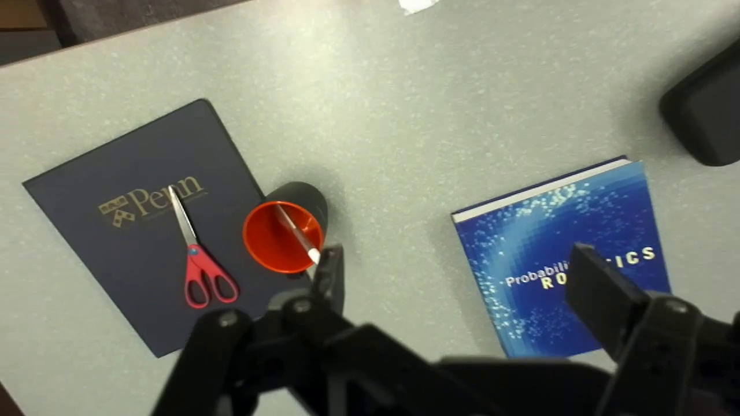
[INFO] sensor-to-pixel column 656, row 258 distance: 49cm
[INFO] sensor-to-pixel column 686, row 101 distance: 41cm
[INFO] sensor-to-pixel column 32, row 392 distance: 73cm
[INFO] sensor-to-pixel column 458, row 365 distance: 9cm
